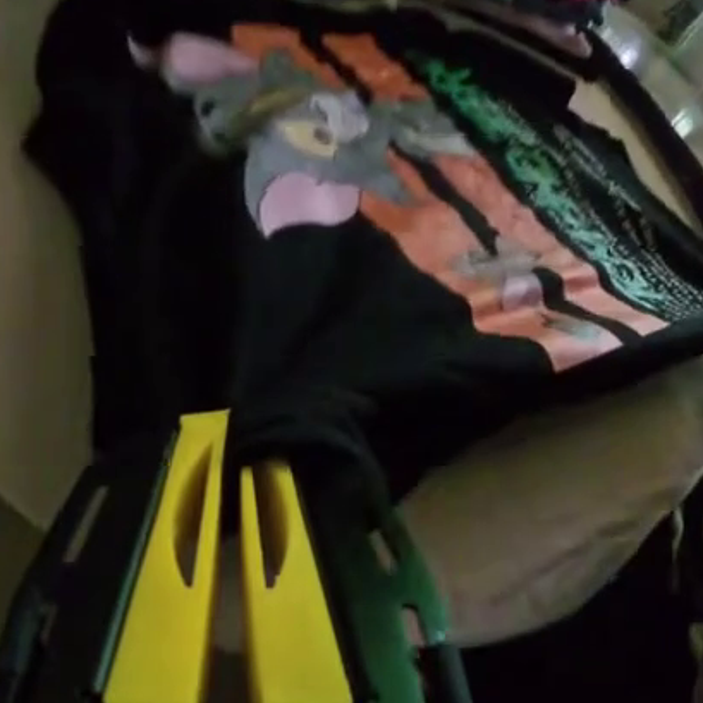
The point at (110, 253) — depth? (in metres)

Seen from the camera, the point at (110, 253) lies at a depth of 0.234 metres.

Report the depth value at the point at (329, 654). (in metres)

The z-distance from the camera to the point at (329, 654) is 0.064 metres.

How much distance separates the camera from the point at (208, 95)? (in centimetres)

The estimated depth of the point at (208, 95) from the camera is 32.1 centimetres.

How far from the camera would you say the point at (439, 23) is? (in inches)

The point at (439, 23) lies at roughly 20.2 inches from the camera.

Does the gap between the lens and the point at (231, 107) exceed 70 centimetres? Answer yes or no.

no

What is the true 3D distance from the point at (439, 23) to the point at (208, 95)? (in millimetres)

The estimated distance from the point at (208, 95) to the point at (439, 23) is 348 millimetres.

